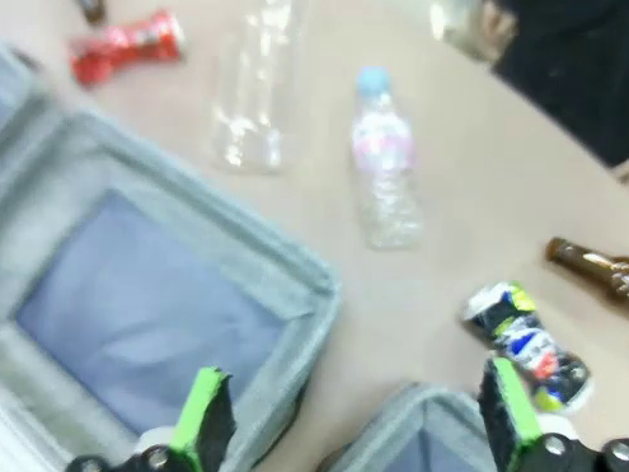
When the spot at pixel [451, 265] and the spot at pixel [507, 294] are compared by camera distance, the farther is the spot at pixel [451, 265].
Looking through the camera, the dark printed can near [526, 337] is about 0.36 m away.
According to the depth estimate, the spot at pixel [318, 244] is 0.42 m from the camera.
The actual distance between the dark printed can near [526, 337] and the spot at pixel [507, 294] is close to 0.04 m.
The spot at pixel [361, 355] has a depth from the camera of 0.39 m.
